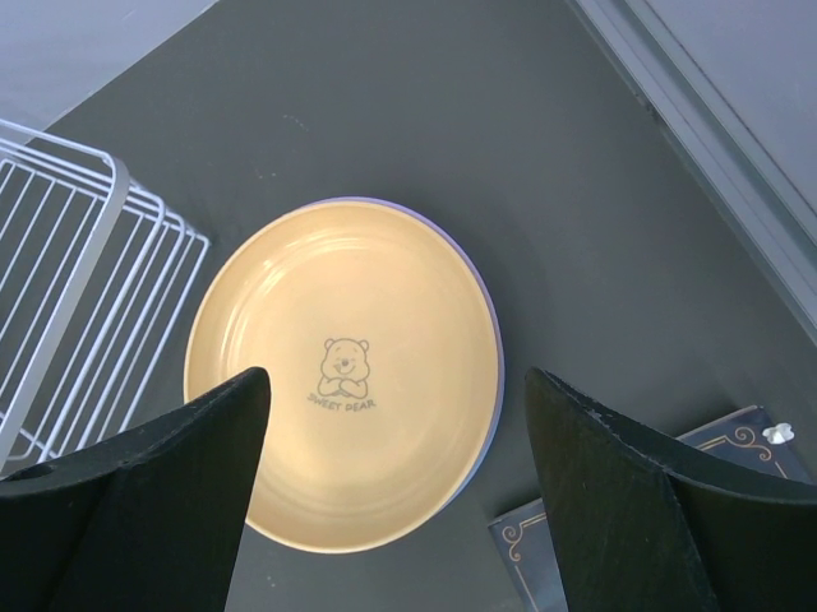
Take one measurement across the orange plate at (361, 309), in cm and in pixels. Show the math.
True size ~ 19.6 cm
Edge pixels: (273, 222), (424, 521)
Apparent size = sqrt((424 - 273)**2 + (521 - 222)**2) = 335 px
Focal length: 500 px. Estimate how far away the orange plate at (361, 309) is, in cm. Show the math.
Distance = focal length * true size / apparent size = 500 * 19.6 / 335 = 29.3 cm
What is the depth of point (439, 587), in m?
0.284
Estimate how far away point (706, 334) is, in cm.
26.6
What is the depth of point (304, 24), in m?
0.401
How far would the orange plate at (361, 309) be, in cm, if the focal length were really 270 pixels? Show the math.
Distance = focal length * true size / apparent size = 270 * 19.6 / 335 = 15.8 cm
